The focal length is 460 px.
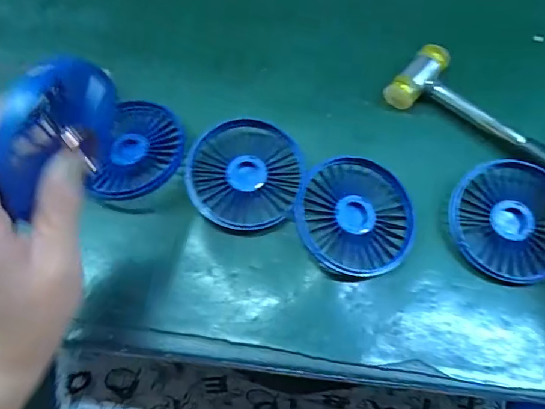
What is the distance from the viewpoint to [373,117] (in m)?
0.383

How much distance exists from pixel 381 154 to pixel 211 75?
15.9 cm

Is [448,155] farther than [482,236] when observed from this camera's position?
Yes

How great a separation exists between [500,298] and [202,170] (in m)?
0.231

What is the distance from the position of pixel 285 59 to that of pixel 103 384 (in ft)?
1.204

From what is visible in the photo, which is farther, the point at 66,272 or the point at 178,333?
the point at 178,333

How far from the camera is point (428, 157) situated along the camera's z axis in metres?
0.371

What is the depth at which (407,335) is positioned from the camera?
12.38 inches

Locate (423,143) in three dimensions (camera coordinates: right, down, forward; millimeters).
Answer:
(123, -50, 376)

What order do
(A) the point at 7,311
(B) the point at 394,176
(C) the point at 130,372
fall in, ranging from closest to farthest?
(A) the point at 7,311 → (B) the point at 394,176 → (C) the point at 130,372

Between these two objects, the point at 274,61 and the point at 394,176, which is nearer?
the point at 394,176

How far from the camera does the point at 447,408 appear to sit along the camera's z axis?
52.3 cm

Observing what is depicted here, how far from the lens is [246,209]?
34.5 cm

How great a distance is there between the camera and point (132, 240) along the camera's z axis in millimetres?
344

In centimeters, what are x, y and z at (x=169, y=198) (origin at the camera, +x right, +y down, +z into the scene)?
(-7.8, -0.5, 34.9)

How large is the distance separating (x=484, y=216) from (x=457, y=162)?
0.051 m

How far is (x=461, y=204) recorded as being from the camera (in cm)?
34.0

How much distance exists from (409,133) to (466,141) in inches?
1.77

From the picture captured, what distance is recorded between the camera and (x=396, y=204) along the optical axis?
0.348 meters

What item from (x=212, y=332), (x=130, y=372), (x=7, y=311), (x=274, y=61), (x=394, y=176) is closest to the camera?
(x=7, y=311)

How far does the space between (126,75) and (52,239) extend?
0.213 metres

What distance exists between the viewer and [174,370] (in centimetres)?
49.2

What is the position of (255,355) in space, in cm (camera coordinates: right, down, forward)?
(-1.1, 10.1, 31.0)
